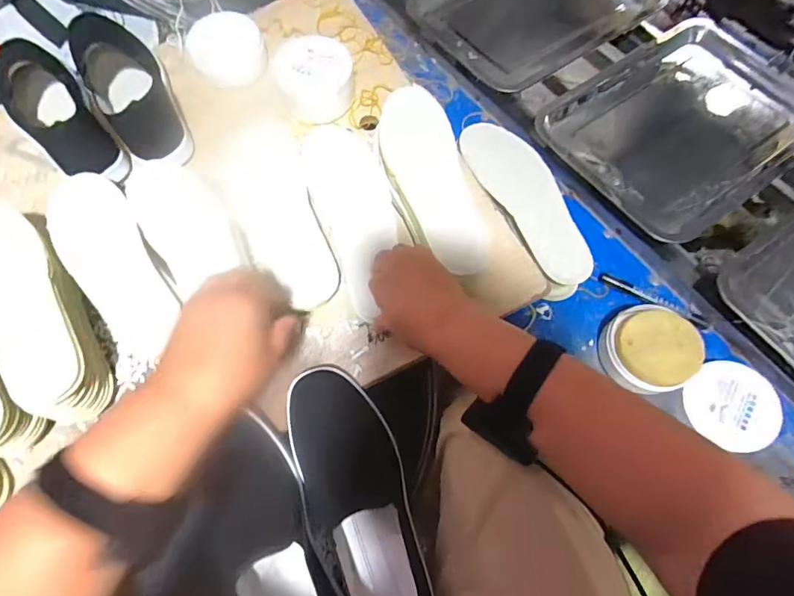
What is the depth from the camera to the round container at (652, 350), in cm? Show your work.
Edges: (598, 350), (706, 351)
Actual size across the view ≈ 13.0 cm
Apparent size = sqrt((706 - 598)^2 + (351 - 350)^2) = 108 px
Focal length ≈ 420 px
Distance from the camera = focal length * actual size / apparent size = 420 * 13.0 / 108 = 50.6 cm
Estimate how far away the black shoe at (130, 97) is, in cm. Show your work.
Edges: (90, 12), (155, 161)
Actual size across the view ≈ 21.4 cm
Apparent size = sqrt((155 - 90)^2 + (161 - 12)^2) = 163 px
Distance from the camera = focal length * actual size / apparent size = 420 * 21.4 / 163 = 55.1 cm
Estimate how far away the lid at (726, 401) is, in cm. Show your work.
Edges: (682, 406), (782, 406)
Actual size across the view ≈ 11.6 cm
Apparent size = 782 - 682 = 100 px
Distance from the camera = focal length * actual size / apparent size = 420 * 11.6 / 100 = 48.7 cm
